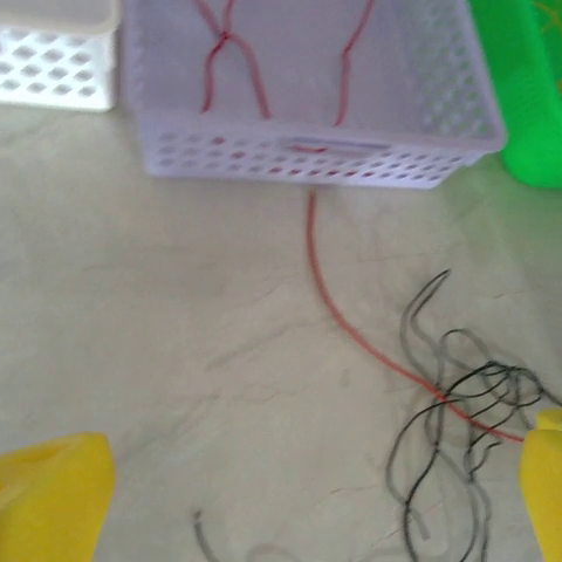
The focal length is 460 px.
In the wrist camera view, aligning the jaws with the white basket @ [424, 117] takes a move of 9.9 cm right and 2.6 cm up.
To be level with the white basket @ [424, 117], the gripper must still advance 35.8 cm.
